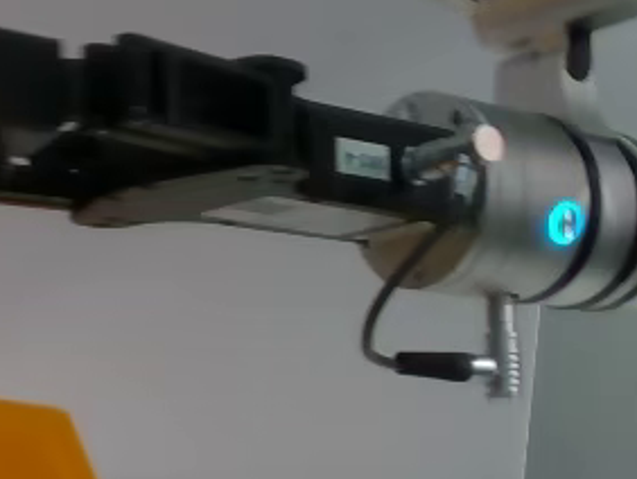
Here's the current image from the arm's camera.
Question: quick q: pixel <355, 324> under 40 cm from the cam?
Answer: No

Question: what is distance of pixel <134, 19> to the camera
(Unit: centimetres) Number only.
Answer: 81

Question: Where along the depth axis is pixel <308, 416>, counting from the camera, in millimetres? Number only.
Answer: 811

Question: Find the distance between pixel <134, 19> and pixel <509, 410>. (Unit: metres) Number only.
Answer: 0.32

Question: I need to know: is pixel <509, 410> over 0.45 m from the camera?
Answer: Yes

